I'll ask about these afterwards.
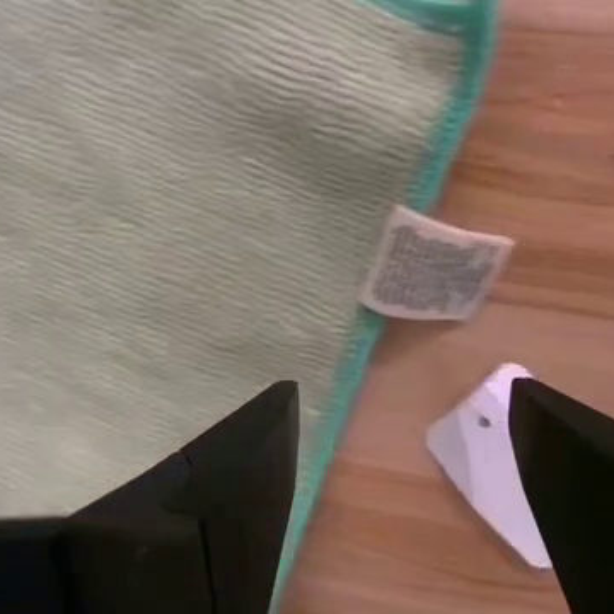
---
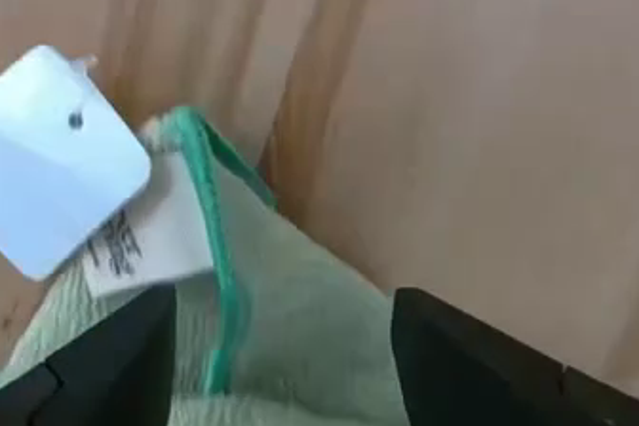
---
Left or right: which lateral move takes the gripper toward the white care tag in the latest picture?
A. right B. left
B.

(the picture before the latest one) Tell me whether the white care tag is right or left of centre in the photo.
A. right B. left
A.

